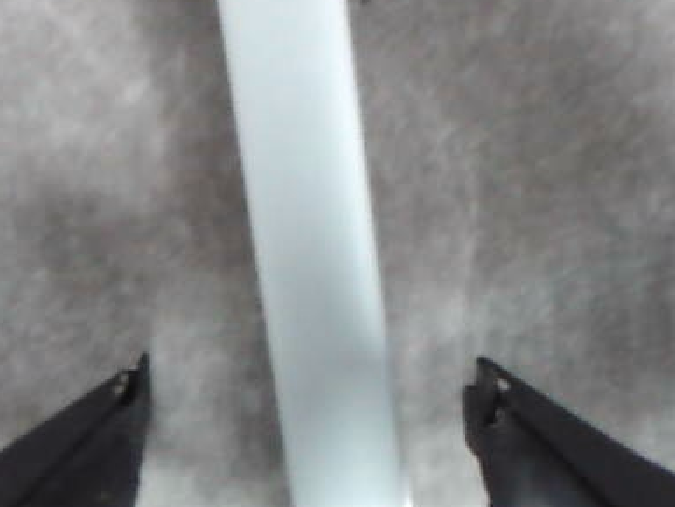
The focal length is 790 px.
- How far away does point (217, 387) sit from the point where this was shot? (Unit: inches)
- I'd estimate 5.3 in.
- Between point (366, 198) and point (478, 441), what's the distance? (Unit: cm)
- About 4.2 cm apart.
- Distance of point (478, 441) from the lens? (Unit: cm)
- Close to 12.6 cm.
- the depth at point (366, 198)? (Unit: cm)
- Depth: 11.8 cm.
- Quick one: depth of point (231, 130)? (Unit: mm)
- 134 mm or so.
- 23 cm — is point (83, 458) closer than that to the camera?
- Yes
